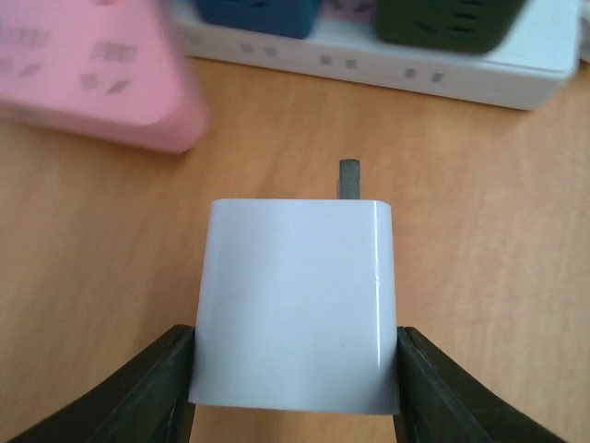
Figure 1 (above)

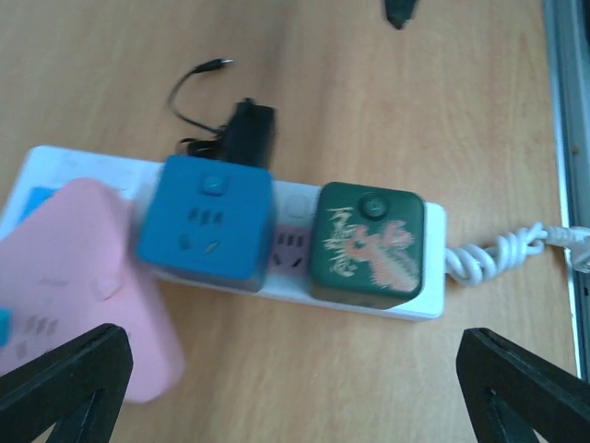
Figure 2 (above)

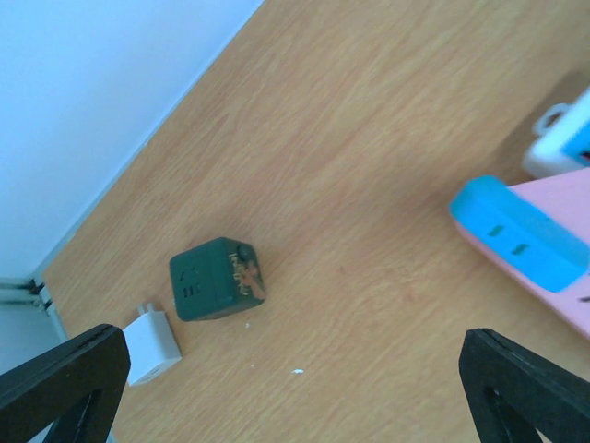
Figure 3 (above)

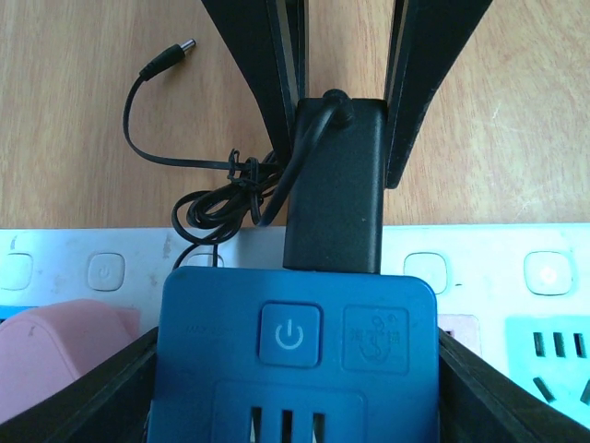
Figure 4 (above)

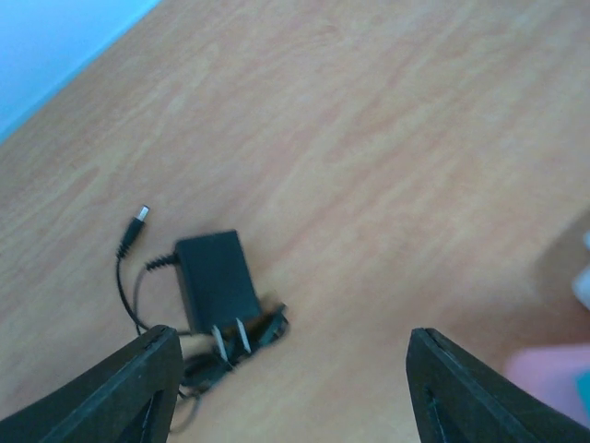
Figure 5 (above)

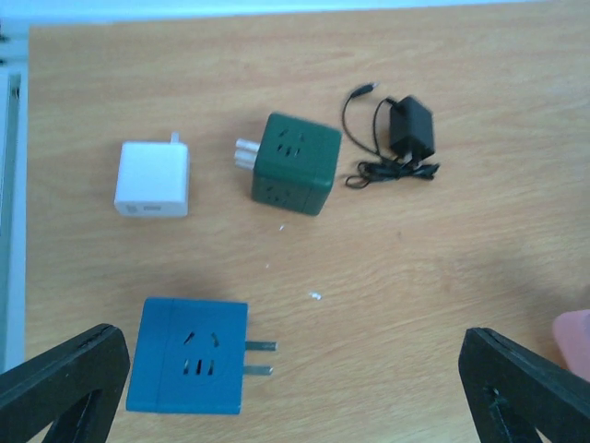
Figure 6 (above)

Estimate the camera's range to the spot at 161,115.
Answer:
About 12.6 inches
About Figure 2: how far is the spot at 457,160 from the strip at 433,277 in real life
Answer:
About 4.5 inches
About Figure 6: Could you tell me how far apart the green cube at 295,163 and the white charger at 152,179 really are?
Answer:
About 4.2 inches
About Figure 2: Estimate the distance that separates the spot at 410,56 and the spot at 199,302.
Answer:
About 11.0 inches
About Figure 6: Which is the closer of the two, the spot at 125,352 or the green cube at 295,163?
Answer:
The spot at 125,352
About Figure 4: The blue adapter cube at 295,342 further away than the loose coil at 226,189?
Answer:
No
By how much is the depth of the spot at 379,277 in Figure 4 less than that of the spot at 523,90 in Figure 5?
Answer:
5.8 inches
